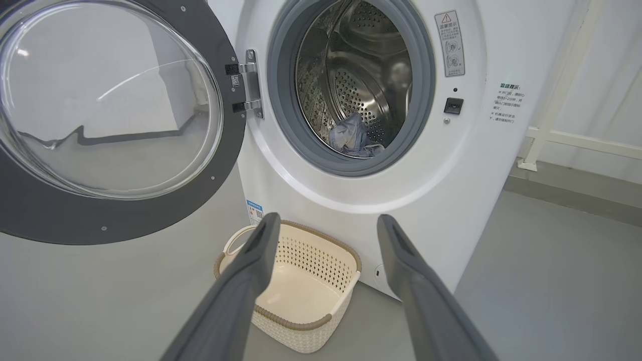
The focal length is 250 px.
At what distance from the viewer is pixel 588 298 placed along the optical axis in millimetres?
534

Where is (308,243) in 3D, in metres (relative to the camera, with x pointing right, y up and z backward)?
(-0.028, -0.155, -0.587)

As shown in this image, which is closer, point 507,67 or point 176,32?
point 507,67

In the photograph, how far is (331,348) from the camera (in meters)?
0.463

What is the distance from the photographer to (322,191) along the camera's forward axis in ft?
1.754

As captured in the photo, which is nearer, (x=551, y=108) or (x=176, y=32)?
(x=176, y=32)

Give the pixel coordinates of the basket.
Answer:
(295, 321)

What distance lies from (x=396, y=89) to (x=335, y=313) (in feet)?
1.845

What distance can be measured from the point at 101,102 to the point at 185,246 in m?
0.477

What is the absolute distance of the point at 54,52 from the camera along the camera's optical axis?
28.5 centimetres

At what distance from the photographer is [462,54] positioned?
0.990ft

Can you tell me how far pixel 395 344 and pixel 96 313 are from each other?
0.643m

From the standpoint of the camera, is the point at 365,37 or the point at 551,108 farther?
the point at 551,108

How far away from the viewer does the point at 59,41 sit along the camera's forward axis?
285mm

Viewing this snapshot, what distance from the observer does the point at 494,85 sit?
0.285 m

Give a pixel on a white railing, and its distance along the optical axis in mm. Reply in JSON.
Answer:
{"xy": [567, 138], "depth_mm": 818}

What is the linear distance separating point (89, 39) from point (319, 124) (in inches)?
17.40

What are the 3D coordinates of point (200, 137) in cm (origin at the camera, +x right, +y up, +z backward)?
(-22.4, 7.8, -45.8)

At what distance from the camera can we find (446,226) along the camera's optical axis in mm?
396

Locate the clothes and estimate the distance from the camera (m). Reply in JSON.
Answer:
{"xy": [350, 137], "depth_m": 0.583}
